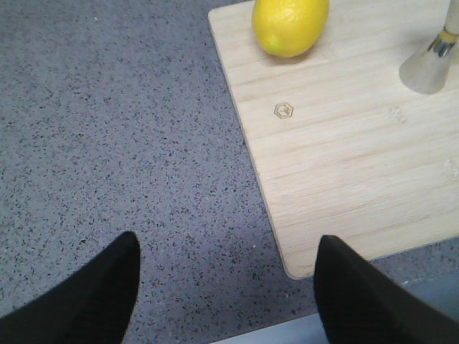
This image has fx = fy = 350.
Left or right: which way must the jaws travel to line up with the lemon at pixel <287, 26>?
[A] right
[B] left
A

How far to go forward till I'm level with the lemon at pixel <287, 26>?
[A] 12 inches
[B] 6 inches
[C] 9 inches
C

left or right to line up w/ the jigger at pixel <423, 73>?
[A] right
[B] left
A

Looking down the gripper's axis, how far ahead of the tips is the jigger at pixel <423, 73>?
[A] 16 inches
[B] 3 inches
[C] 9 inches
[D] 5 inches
C

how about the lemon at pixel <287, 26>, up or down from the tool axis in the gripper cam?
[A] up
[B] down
A

